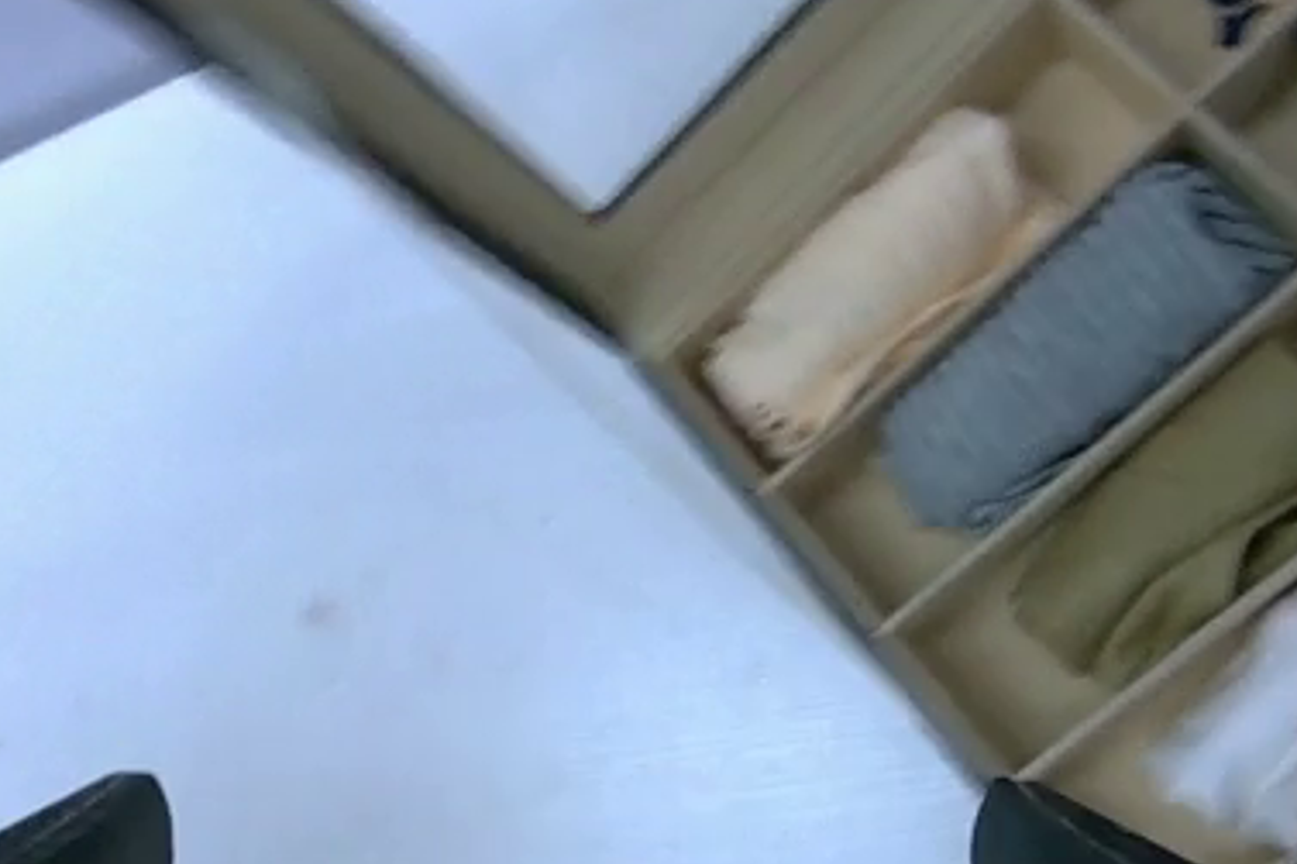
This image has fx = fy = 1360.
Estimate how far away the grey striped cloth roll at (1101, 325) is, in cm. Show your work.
Real size ≈ 12.4 cm
Opposite edges: (913, 506), (1236, 196)
Size in pixels = √((1236 − 913)² + (506 − 196)²) = 448 px
Distance = focal length × real size ÷ size in pixels = 1360 × 12.4 ÷ 448 = 37.6 cm
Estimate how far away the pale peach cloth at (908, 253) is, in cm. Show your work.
Real size ≈ 11.3 cm
Opposite edges: (731, 411), (1014, 160)
Size in pixels = √((1014 − 731)² + (411 − 160)²) = 378 px
Distance = focal length × real size ÷ size in pixels = 1360 × 11.3 ÷ 378 = 40.7 cm
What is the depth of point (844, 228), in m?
0.420
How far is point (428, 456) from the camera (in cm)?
53.6
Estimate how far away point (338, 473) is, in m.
0.554
